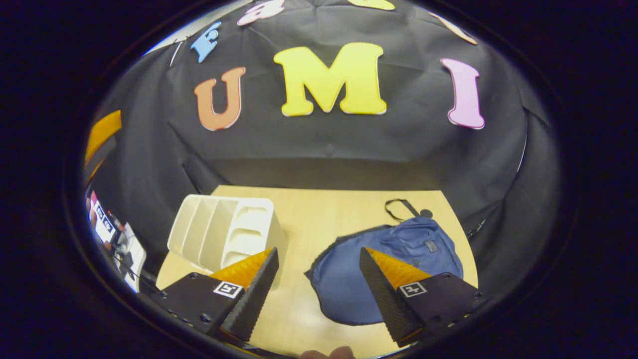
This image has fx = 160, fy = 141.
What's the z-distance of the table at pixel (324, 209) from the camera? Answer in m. around 0.618 metres
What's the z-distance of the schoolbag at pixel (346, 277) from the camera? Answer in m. around 0.350 metres
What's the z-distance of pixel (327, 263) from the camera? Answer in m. around 0.396 metres
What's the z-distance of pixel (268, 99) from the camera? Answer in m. around 0.484 metres
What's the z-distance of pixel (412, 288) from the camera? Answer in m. around 0.063 metres
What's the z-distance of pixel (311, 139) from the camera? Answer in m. around 0.546 metres
